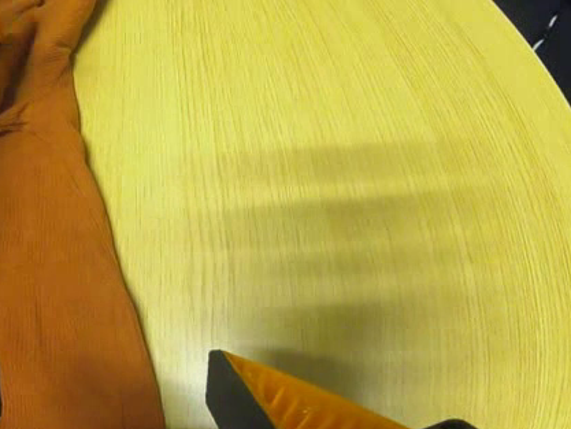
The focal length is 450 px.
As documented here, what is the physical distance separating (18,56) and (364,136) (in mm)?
302

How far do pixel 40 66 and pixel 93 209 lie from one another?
0.541 feet

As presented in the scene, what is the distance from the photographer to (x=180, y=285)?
0.823 ft

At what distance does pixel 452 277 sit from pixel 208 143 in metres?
0.187

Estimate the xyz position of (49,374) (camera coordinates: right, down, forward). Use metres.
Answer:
(-0.128, 0.113, 0.218)

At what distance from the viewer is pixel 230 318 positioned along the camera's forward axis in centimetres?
24.3

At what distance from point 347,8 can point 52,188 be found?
0.295 m

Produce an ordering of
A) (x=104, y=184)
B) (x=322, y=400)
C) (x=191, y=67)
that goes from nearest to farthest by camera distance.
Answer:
(x=322, y=400) → (x=104, y=184) → (x=191, y=67)

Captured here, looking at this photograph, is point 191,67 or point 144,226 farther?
point 191,67

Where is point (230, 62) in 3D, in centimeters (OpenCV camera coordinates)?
(-3.7, -13.3, 32.3)

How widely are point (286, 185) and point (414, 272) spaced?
0.327 feet

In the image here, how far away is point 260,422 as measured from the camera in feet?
0.356

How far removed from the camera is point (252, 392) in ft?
0.411

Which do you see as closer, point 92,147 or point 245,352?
point 245,352

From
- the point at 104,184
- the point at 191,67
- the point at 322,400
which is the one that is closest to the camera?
the point at 322,400

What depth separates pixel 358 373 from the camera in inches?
9.06

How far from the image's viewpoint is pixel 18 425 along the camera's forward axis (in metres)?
0.201

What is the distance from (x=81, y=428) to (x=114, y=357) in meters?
0.054

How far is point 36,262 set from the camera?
9.76 inches

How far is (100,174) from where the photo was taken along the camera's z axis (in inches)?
11.12

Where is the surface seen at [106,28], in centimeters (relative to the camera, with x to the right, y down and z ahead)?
(-15.6, -19.9, 35.1)

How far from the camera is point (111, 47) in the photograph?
338mm

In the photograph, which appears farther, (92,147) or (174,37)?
(174,37)
